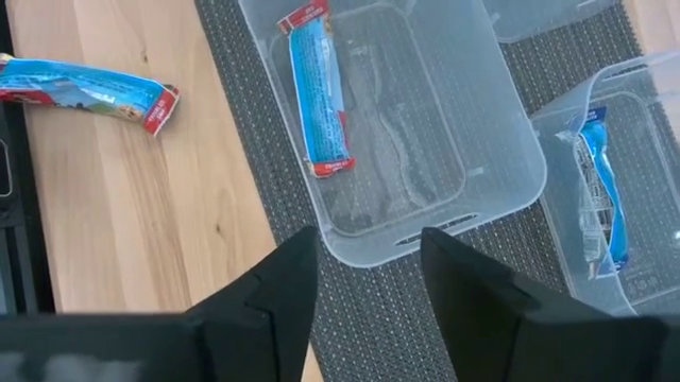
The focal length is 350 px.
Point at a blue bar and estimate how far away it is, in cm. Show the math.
Pixel: (320, 90)
Edges: (295, 92), (340, 85)
Apparent size = √((340 − 295)² + (92 − 85)²) = 46 px
Real size ≈ 3.3 cm
Distance = focal length × real size ÷ apparent size = 350 × 3.3 ÷ 46 = 25.1 cm
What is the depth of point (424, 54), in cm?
28.2
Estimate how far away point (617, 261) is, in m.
0.27
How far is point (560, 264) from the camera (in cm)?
27.7
